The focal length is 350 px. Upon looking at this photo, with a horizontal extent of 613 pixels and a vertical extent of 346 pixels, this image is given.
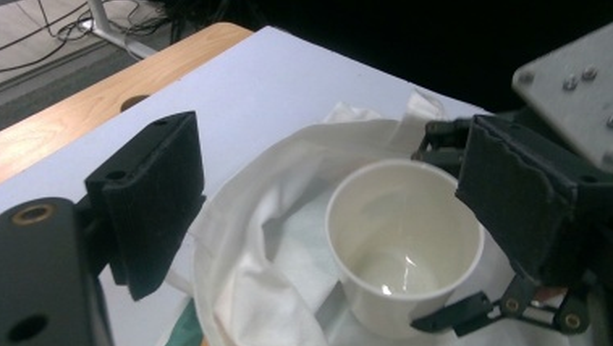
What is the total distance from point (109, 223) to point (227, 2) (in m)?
1.598

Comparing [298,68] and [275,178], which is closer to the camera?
[275,178]

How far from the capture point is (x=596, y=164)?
120mm

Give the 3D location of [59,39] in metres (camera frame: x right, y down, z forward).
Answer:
(-1.202, -0.649, 1.690)

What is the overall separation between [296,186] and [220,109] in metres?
0.209

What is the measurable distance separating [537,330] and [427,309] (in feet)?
0.504

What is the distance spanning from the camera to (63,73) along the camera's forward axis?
60.00 inches

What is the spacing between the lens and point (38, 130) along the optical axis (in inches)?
15.97

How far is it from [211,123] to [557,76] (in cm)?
34.4

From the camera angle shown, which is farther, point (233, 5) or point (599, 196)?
point (233, 5)

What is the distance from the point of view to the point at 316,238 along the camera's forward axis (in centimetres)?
26.2

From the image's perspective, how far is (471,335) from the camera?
0.268 metres

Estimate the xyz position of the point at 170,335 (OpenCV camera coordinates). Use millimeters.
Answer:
(-87, 104, 226)

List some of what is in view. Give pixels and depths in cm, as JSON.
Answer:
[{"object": "cup", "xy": [403, 246], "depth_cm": 26.3}]

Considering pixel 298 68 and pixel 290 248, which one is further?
pixel 298 68

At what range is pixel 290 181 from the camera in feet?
0.843

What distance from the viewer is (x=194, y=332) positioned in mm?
228

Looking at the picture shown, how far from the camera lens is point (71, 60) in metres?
1.594
